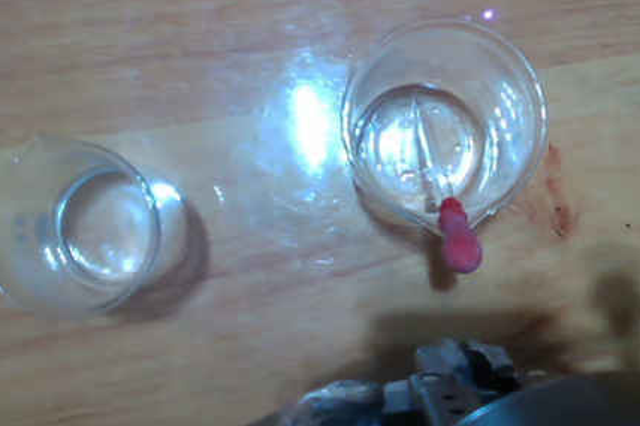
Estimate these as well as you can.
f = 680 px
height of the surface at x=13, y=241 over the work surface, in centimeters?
Its height is 2.1 centimetres.
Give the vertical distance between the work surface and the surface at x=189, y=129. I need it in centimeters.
Its height is 0.0 centimetres.
